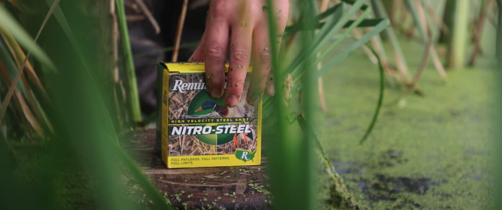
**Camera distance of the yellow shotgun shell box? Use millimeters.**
about 839 mm

